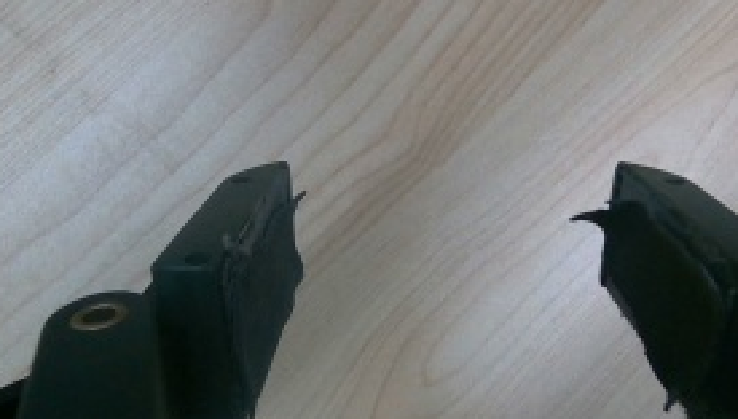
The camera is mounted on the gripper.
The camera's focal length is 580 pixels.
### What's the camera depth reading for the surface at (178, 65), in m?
0.186 m

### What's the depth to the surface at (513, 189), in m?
0.183 m

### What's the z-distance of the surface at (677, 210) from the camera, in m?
0.086 m

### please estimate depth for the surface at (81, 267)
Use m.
0.180 m

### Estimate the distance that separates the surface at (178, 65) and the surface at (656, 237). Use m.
0.150 m

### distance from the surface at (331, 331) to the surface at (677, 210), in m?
0.115 m

